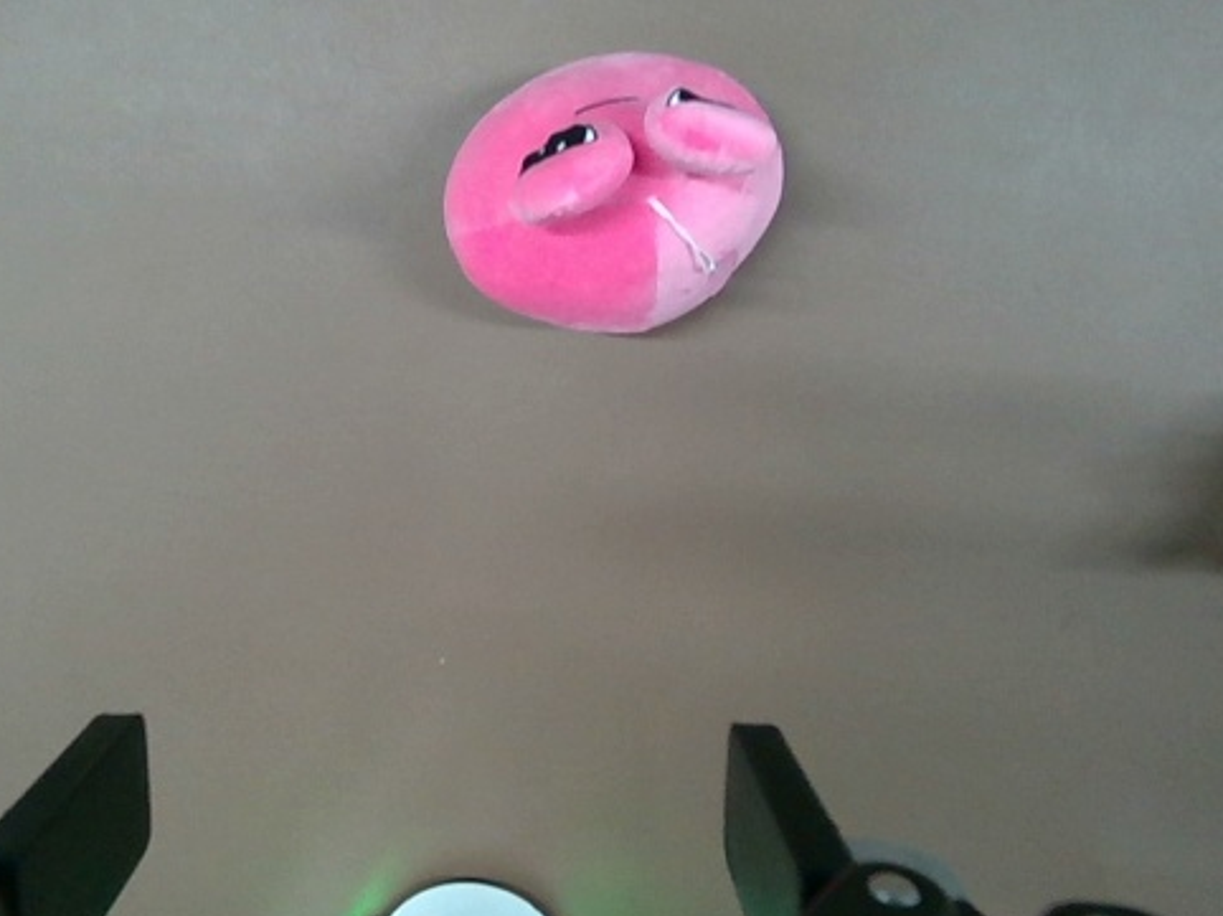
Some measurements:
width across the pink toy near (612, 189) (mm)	181
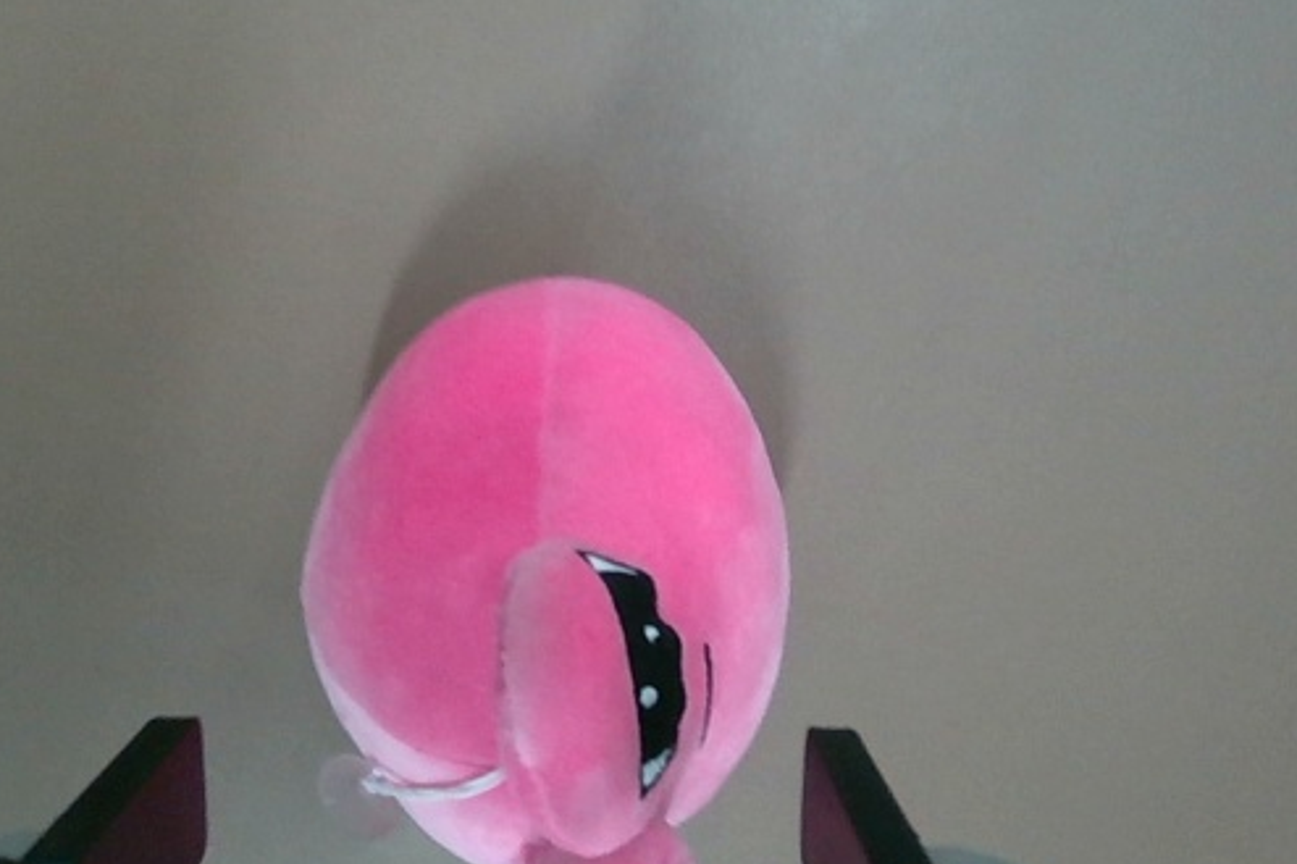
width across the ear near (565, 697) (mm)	27
